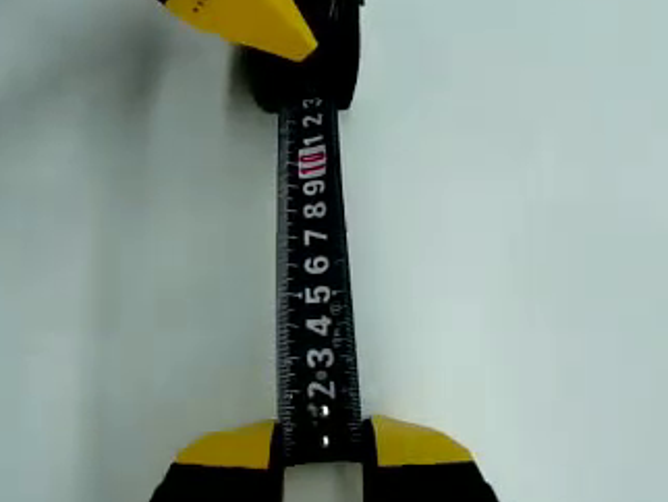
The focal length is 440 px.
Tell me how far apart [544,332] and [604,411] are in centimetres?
3.8

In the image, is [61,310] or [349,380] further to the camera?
[61,310]

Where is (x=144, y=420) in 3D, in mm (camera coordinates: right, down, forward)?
(-65, 59, 134)

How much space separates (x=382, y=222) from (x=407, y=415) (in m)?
0.068

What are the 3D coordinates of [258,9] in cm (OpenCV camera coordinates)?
(-2.2, -7.1, 11.4)

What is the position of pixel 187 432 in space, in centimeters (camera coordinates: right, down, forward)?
(-4.8, 6.1, 13.2)

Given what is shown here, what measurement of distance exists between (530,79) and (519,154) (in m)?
0.046

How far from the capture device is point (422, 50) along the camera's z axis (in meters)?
0.189

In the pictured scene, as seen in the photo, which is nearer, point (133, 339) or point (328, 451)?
point (328, 451)

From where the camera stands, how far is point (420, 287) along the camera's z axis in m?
0.147

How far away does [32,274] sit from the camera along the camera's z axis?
0.156 metres

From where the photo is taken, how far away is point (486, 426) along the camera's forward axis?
0.419 ft

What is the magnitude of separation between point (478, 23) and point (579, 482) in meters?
0.211

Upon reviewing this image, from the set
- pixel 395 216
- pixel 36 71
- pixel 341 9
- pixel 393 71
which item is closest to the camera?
pixel 341 9

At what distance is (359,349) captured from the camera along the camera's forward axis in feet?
0.460

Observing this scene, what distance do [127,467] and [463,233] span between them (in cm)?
14.6

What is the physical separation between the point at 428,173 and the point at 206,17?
3.85 inches

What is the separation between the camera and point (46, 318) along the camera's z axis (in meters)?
0.149

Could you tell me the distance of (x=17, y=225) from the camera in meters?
0.166

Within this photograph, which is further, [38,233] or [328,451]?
[38,233]

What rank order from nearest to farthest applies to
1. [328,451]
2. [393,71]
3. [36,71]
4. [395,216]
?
[328,451], [395,216], [393,71], [36,71]

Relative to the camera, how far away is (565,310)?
0.140 meters

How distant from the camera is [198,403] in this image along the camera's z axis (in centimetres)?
13.6
